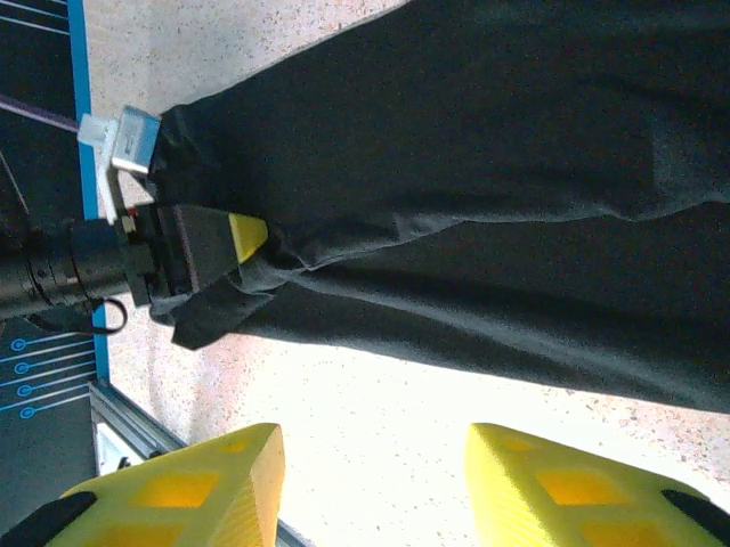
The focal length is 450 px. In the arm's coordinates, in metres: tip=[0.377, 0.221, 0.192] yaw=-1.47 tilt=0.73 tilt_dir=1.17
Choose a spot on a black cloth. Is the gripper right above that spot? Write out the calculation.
Black cloth: pixel (487, 182)
Where the gripper would land: (579, 309)
Gap right in the image ≈ -0.050 m
Gap up in the image ≈ 0.065 m
Image right, in the arm's axes = (cos(yaw), sin(yaw)) = (cos(-1.47), sin(-1.47)) = (0.101, -0.995)
Image up, in the arm's axes = (-sin(yaw), cos(yaw)) = (0.995, 0.101)
Move = gap right * image right + gap up * image up = -0.050 * (0.101, -0.995) + 0.065 * (0.995, 0.101) = (0.060, 0.056) m
Goal = tip + move = (0.377, 0.221) + (0.060, 0.056) = (0.437, 0.277) m
Distance to move = sqrt(0.060^2 + 0.056^2) = 0.082 m
Lined up (within 0.02 m)? 0.082 >= 0.02, so no
